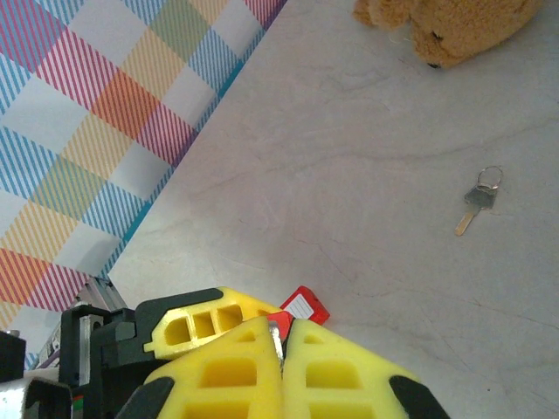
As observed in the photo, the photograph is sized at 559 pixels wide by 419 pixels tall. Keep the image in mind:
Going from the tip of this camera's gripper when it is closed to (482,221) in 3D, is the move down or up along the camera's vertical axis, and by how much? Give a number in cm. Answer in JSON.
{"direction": "up", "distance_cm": 2.6}

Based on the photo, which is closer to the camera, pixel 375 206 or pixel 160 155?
pixel 375 206

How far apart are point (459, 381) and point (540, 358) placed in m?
0.056

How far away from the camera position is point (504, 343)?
253 millimetres

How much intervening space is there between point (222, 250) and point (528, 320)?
34.2 centimetres

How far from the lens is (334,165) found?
42.2cm

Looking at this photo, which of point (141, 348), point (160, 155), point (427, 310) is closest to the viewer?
point (141, 348)

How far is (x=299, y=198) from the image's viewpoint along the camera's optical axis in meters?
0.432

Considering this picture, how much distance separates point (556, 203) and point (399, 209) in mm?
125

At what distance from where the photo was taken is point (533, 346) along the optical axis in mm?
244

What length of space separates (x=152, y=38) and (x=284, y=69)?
23.6cm

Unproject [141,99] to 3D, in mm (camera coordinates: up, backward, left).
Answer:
(198, -609, 240)

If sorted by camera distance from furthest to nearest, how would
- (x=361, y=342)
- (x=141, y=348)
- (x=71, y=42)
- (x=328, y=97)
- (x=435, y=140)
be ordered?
(x=71, y=42) → (x=328, y=97) → (x=435, y=140) → (x=361, y=342) → (x=141, y=348)

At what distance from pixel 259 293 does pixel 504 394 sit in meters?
0.246

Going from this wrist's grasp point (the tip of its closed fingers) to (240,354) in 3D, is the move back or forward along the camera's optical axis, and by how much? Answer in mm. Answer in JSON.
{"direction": "back", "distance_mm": 21}

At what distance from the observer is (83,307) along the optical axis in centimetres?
16.3

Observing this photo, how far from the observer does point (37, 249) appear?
57.8cm

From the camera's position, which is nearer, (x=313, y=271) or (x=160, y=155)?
(x=313, y=271)

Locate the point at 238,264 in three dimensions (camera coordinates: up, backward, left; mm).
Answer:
(-70, -444, 47)

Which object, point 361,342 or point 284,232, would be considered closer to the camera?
point 361,342

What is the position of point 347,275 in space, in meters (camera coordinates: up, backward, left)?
(-0.066, -0.350, -0.073)

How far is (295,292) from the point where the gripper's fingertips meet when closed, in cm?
26.5

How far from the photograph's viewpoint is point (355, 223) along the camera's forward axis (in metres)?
0.371

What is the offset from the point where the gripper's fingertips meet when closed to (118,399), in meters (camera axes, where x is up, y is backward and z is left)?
(-0.045, -0.051, 0.068)

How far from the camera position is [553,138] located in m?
0.294

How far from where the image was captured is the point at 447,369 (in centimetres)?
26.6

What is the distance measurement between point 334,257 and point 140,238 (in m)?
0.388
